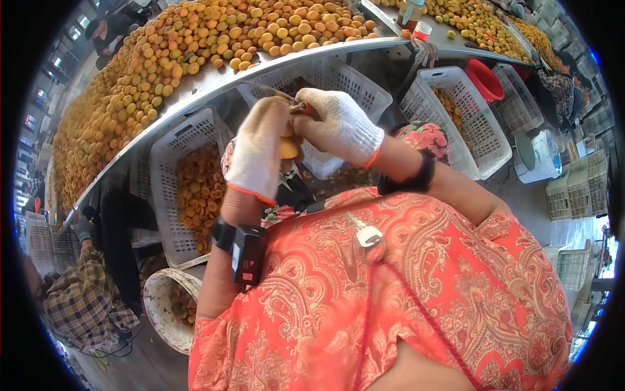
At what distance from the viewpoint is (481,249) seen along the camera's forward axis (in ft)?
0.497

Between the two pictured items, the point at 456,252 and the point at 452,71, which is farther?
the point at 452,71

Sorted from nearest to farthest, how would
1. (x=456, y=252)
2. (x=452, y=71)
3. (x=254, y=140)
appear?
(x=456, y=252), (x=254, y=140), (x=452, y=71)

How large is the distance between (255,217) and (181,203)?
68.3 centimetres

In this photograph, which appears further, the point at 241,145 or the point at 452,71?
the point at 452,71

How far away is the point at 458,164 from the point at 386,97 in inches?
16.71

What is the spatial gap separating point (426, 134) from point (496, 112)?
1.316 m

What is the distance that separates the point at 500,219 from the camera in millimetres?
181

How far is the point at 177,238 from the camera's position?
62.9 centimetres

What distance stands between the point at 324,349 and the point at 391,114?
948 mm

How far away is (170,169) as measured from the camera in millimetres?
711

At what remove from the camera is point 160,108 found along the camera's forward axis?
503 mm

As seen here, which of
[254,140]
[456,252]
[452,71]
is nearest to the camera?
[456,252]

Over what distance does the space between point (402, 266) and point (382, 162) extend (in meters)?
0.120

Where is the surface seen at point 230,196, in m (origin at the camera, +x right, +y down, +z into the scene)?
(-0.102, 0.004, 0.214)

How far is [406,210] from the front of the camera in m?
0.200

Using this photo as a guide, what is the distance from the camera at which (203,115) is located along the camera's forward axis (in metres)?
0.662

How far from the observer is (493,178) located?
2.809 ft

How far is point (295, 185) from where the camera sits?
0.412m

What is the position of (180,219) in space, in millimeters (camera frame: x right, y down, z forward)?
(-594, 116, 699)

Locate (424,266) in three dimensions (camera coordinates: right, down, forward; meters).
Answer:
(0.092, 0.065, 0.148)

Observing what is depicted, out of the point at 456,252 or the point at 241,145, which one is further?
the point at 241,145

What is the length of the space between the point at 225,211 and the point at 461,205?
0.971 ft
